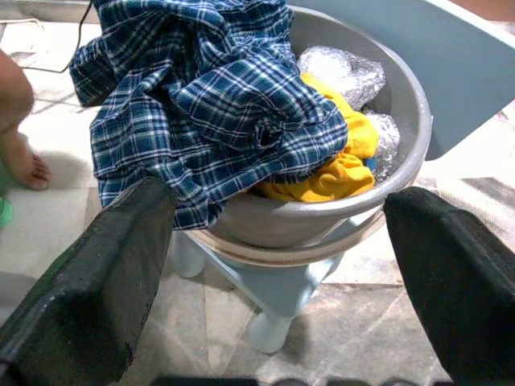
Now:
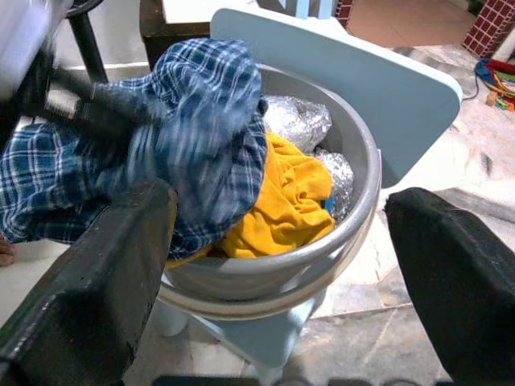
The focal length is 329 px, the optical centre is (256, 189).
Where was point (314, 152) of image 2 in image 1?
[361, 111]
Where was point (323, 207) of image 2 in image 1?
[365, 165]
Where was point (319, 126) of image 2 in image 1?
[371, 84]
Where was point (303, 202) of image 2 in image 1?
[347, 157]
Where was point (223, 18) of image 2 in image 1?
out of view
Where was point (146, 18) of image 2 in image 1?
out of view
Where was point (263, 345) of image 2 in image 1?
[277, 295]
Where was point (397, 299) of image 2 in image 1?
hidden
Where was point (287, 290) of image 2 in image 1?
[315, 243]
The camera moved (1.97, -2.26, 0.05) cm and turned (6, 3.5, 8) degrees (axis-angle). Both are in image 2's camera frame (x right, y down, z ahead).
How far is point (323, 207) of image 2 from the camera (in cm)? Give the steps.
Same point in image 1: (365, 165)
Lens distortion: small
With the camera's turn undone = (365, 165) rotated by (-6, -3.5, -8) degrees = (341, 186)
Shift in y = 186 - 207 = -21 px
Pixels from centre = 186 - 189 = -3 px
Depth = (focal length * move down - pixels from centre * move ahead) / shift = (329 * (-2.26) - (-3) * 0.05) / (-21) = (-743.54 - (-0.15)) / (-21) = -743.39 / (-21) = 35.4 cm
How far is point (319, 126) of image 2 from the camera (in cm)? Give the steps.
Same point in image 1: (371, 84)
Lens distortion: small
With the camera's turn undone = (371, 84) rotated by (-6, -3.5, -8) degrees = (333, 109)
Shift in y = 109 - 126 = -17 px
Pixels from centre = 109 - 189 = -80 px
Depth = (focal length * move down - pixels from centre * move ahead) / shift = (329 * (-2.26) - (-80) * 0.05) / (-17) = (-743.54 - (-4)) / (-17) = -739.54 / (-17) = 43.5 cm
